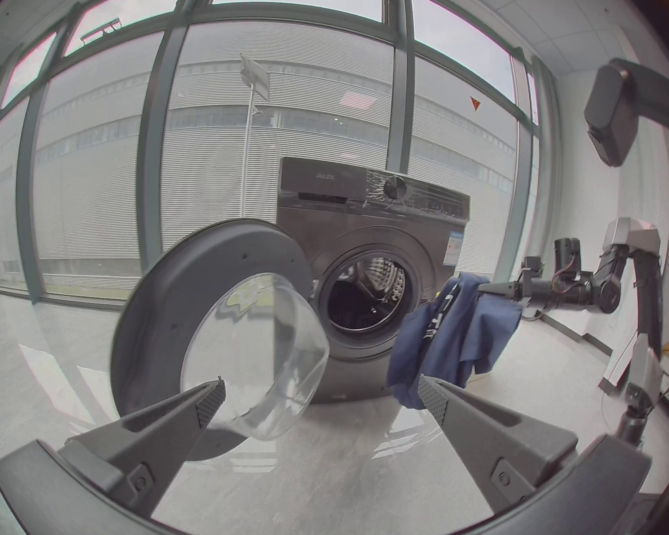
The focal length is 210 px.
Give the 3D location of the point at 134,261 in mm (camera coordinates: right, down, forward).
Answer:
(-1229, -53, 934)

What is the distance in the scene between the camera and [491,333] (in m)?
0.297

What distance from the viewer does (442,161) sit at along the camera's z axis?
135.9 centimetres

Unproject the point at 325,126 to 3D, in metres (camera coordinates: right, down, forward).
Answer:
(-0.043, -0.848, 1.107)

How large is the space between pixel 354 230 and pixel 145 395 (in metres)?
0.521

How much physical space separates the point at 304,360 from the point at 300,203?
13.92 inches

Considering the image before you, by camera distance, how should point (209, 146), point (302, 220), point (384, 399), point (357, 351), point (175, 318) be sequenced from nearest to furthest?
point (175, 318)
point (302, 220)
point (357, 351)
point (384, 399)
point (209, 146)

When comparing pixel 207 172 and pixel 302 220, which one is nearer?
pixel 302 220

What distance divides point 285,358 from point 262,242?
0.236m

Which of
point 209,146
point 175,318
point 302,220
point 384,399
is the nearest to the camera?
point 175,318

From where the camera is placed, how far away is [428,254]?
23.84 inches

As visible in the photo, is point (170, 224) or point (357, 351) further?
point (170, 224)

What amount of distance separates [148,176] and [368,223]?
1.202 meters

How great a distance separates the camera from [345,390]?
70.2 cm

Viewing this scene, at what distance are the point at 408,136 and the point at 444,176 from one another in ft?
1.624

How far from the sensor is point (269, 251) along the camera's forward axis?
317 millimetres

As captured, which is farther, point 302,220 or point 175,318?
point 302,220

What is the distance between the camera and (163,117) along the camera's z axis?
2.601 feet

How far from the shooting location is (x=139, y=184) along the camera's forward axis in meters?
0.788

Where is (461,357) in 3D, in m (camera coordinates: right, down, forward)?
(0.235, 0.160, 0.326)

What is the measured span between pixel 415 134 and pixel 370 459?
1.761 metres

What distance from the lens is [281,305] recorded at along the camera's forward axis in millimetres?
348

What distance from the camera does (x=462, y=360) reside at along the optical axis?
322mm
